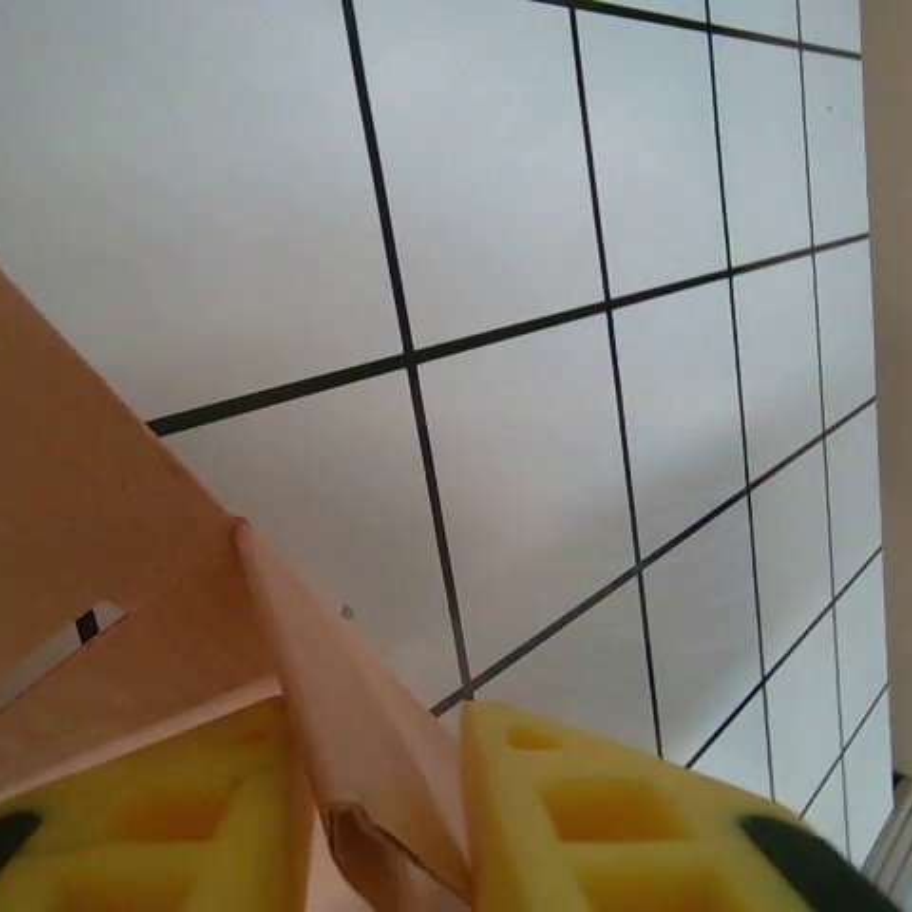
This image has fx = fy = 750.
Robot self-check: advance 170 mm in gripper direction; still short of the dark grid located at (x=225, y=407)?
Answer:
No.
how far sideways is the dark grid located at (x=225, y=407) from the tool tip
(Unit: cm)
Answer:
Left by 3.6 cm.
